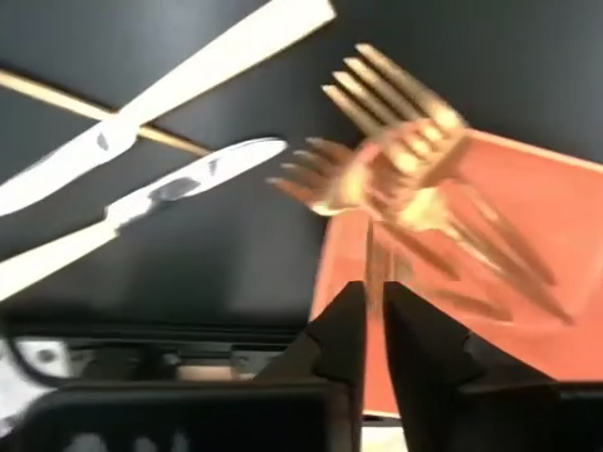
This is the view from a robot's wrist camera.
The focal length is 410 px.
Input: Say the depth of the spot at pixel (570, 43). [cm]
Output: 20.0 cm
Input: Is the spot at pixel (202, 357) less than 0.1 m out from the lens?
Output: no
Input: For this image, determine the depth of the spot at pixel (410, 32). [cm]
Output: 19.9 cm
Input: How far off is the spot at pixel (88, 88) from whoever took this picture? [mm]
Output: 211 mm
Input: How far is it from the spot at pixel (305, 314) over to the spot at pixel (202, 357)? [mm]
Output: 67 mm
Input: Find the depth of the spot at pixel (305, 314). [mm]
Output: 261 mm
